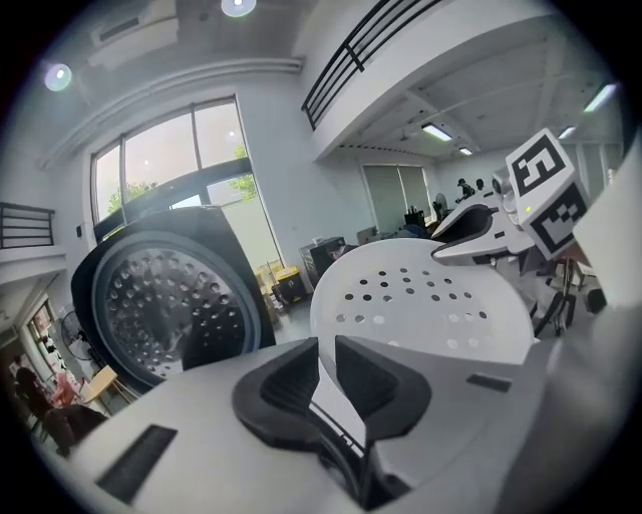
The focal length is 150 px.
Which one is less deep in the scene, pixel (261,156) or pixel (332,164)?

pixel (261,156)

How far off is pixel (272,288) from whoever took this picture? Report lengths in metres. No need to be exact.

2.6 m

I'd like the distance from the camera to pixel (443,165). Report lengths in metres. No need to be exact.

4.1 m

